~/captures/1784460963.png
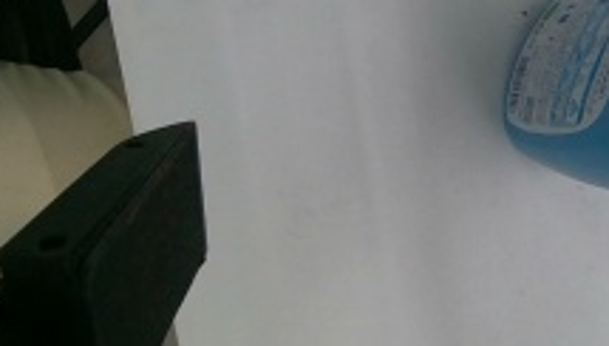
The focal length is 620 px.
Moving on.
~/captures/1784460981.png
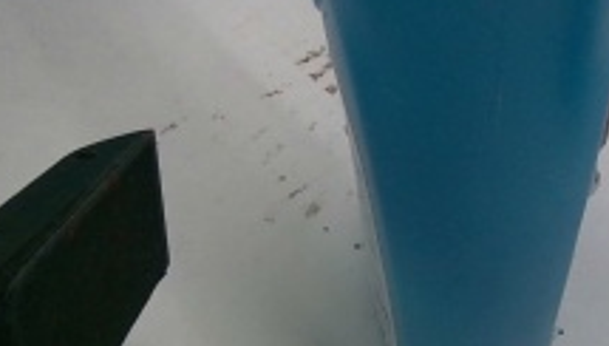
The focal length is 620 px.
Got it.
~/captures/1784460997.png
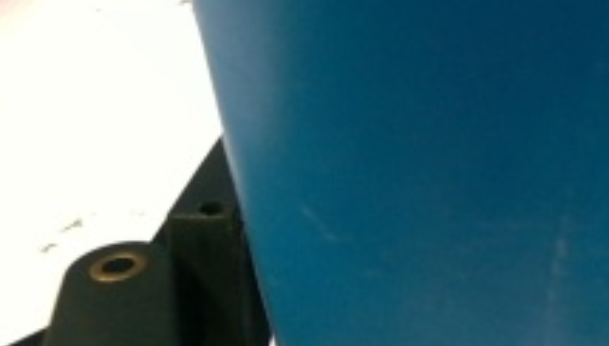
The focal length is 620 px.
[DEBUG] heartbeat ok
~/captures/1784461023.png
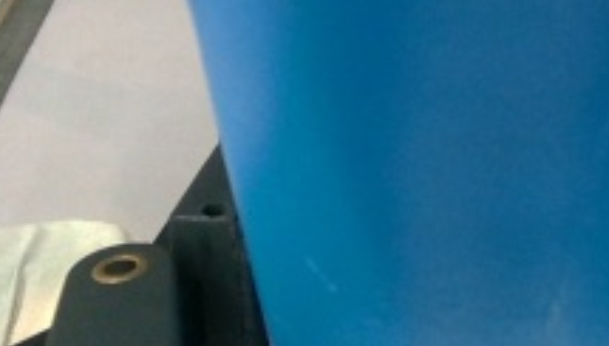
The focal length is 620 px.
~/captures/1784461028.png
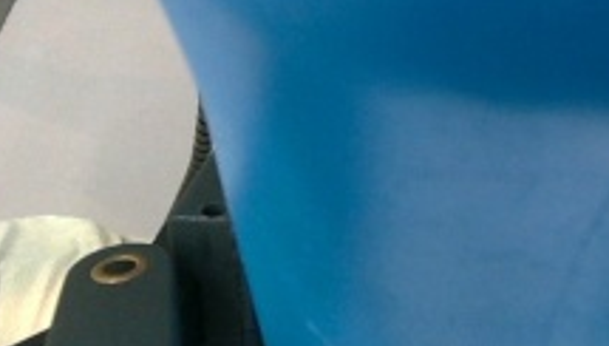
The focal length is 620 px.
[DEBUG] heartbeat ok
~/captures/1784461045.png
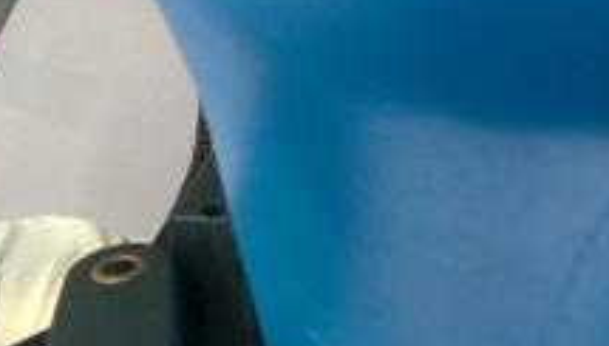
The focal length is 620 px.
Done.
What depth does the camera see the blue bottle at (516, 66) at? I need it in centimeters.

around 3.7 centimeters

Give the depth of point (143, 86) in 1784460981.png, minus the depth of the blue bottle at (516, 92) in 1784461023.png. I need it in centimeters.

24.0 centimeters

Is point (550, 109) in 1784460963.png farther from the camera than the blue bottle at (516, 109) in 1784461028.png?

yep

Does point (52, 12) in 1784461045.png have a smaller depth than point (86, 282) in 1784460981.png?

nope

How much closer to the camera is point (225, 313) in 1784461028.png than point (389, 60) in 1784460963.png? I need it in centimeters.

19.9 centimeters

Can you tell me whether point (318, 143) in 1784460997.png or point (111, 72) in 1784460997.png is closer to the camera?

point (318, 143) in 1784460997.png

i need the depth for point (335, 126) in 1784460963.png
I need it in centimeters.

around 28.6 centimeters

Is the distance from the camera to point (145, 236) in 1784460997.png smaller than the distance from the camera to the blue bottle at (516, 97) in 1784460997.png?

nope

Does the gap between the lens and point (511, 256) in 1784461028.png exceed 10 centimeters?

nope

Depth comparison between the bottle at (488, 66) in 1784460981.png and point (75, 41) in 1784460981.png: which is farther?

point (75, 41) in 1784460981.png

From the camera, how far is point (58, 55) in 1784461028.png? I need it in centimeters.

around 74.5 centimeters

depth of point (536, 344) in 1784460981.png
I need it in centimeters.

around 13.9 centimeters

